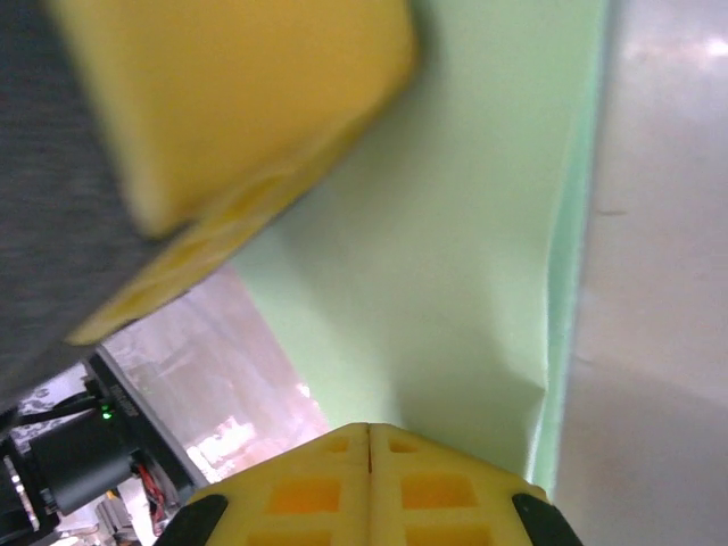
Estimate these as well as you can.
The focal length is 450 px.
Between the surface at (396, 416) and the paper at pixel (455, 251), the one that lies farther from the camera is the surface at (396, 416).
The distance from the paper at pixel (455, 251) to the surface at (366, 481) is 3.8 centimeters.
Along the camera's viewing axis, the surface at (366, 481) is 6.7 centimeters out.
